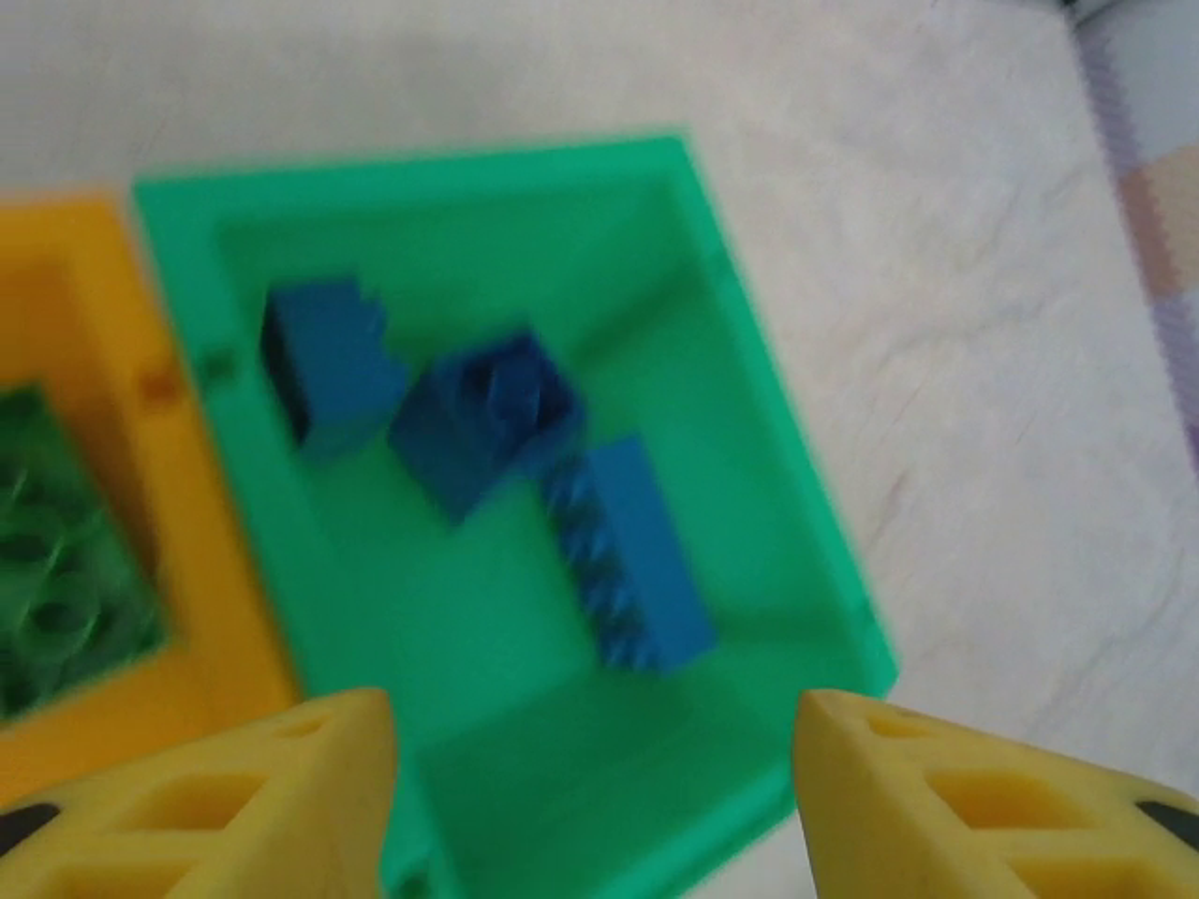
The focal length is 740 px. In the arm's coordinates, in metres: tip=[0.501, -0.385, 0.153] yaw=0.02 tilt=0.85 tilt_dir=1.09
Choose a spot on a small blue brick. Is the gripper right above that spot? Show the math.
Small blue brick: at (493, 412)
Going straight down, the gripper lands at: (377, 690)
Offset right in the image ≈ 0.012 m
Offset up in the image ≈ 0.065 m
Image right, in the arm's axes = (cos(yaw), sin(yaw)) = (cos(0.02), sin(0.02)) = (1.000, 0.020)
Image up, in the arm's axes = (-sin(yaw), cos(yaw)) = (-0.020, 1.000)
Move = offset right * image right + offset up * image up = 0.012 * (1.000, 0.020) + 0.065 * (-0.020, 1.000) = (0.011, 0.065) m
Goal = tip + move = (0.501, -0.385) + (0.011, 0.065) = (0.512, -0.320) m
Distance to move = sqrt(0.011^2 + 0.065^2) = 0.066 m
Lined up (within 0.02 m)? 0.066 >= 0.02, so no
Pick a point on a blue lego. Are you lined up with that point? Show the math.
Blue lego: at (606, 504)
Going straight down, the gripper lands at: (377, 690)
Offset right in the image ≈ 0.049 m
Offset up in the image ≈ 0.047 m
Image right, in the arm's axes = (cos(yaw), sin(yaw)) = (cos(0.02), sin(0.02)) = (1.000, 0.020)
Image up, in the arm's axes = (-sin(yaw), cos(yaw)) = (-0.020, 1.000)
Move = offset right * image right + offset up * image up = 0.049 * (1.000, 0.020) + 0.047 * (-0.020, 1.000) = (0.048, 0.048) m
Goal = tip + move = (0.501, -0.385) + (0.048, 0.048) = (0.549, -0.337) m
Distance to move = sqrt(0.048^2 + 0.048^2) = 0.068 m
Lined up (within 0.02 m)? 0.068 >= 0.02, so no
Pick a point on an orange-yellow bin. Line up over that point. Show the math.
Orange-yellow bin: at (85, 332)
Going straight down, the gripper lands at: (377, 690)
Offset right in the image ≈ -0.068 m
Offset up in the image ≈ 0.059 m
Image right, in the arm's axes = (cos(yaw), sin(yaw)) = (cos(0.02), sin(0.02)) = (1.000, 0.020)
Image up, in the arm's axes = (-sin(yaw), cos(yaw)) = (-0.020, 1.000)
Move = offset right * image right + offset up * image up = -0.068 * (1.000, 0.020) + 0.059 * (-0.020, 1.000) = (-0.069, 0.058) m
Goal = tip + move = (0.501, -0.385) + (-0.069, 0.058) = (0.432, -0.327) m
Distance to move = sqrt((-0.069)^2 + 0.058^2) = 0.090 m
Lined up to begin with (within 0.02 m)? 0.090 >= 0.02, so no
